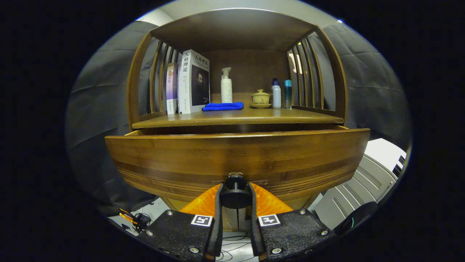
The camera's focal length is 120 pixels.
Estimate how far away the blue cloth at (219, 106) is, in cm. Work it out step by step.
Actual size ≈ 14.1 cm
Edge pixels: (203, 107), (243, 105)
Size in pixels = √((243 − 203)² + (107 − 105)²) = 40 px
Distance = focal length × actual size ÷ size in pixels = 120 × 14.1 ÷ 40 = 42.3 cm
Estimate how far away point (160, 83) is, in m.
0.319
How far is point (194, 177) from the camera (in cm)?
15.3
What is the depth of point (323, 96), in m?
0.274
